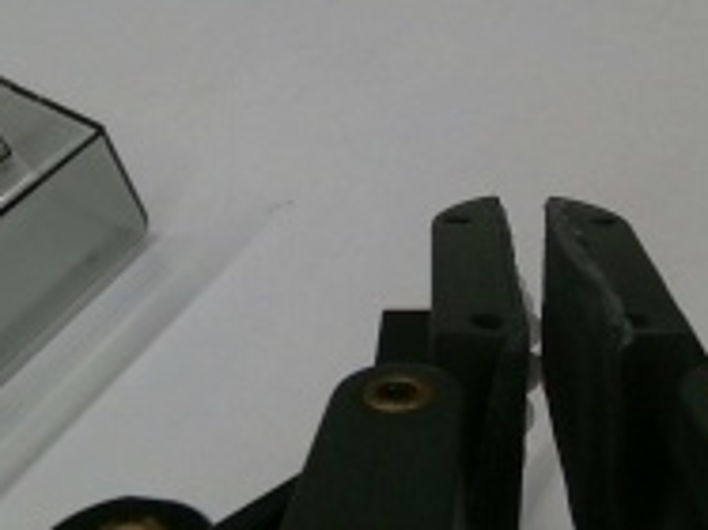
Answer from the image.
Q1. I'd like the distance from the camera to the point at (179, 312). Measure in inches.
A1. 8.8

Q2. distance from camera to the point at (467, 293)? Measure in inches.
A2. 3.5

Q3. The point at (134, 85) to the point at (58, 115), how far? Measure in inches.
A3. 3.1

